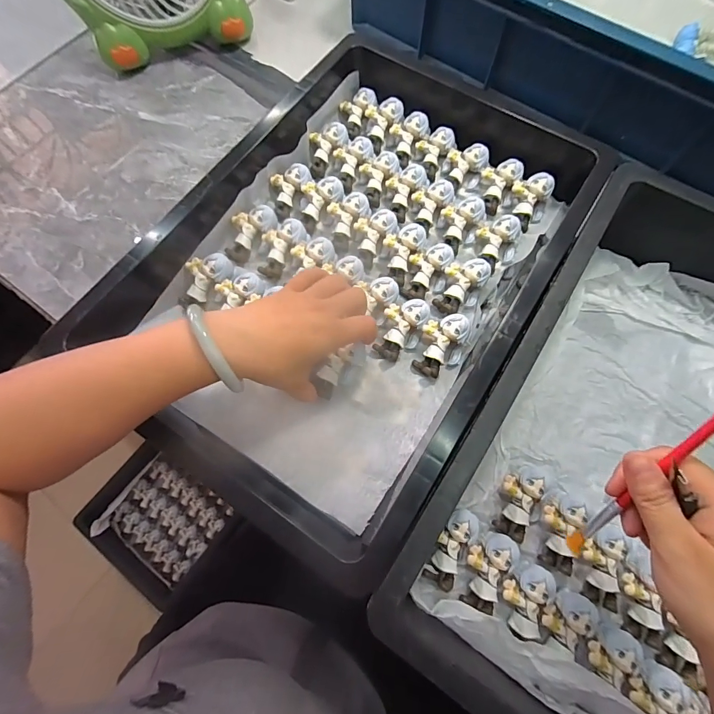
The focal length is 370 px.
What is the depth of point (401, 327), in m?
0.335
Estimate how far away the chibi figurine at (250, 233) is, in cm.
37.8
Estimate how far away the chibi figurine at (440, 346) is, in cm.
34.2
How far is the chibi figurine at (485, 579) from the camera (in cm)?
30.2
